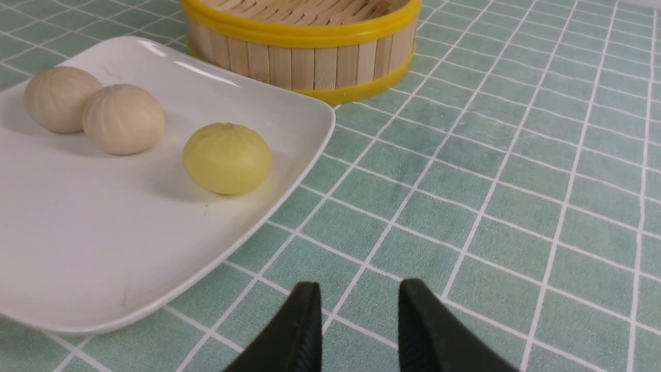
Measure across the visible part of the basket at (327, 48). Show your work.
Actual size ≈ 20.6 cm
Edges: (190, 52), (414, 52)
Size in the image = 414 − 190 = 224 px
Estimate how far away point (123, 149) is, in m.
0.320
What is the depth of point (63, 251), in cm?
26.8
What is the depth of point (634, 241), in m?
0.306
